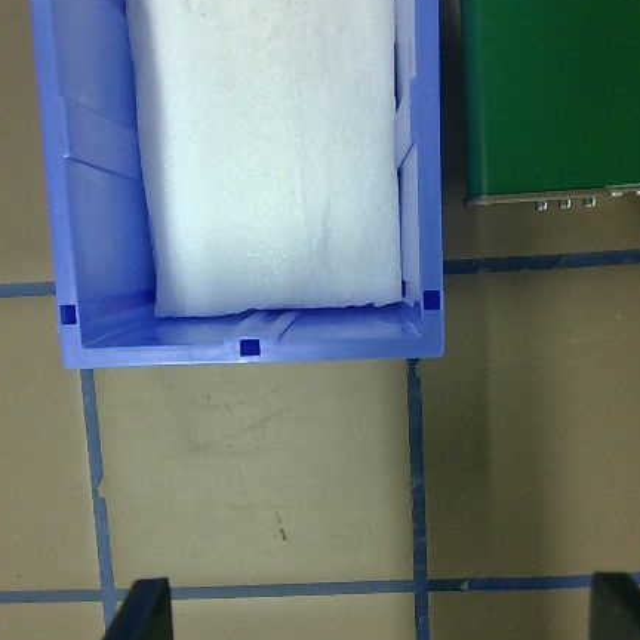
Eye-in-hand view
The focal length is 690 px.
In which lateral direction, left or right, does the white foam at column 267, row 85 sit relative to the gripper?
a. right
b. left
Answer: b.
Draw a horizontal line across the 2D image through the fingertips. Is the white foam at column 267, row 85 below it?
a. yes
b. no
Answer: b.
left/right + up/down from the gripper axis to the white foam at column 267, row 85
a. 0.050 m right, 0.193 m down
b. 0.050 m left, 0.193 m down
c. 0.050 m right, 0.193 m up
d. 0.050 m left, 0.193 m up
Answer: d.
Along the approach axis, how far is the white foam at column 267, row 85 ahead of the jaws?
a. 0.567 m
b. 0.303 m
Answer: b.
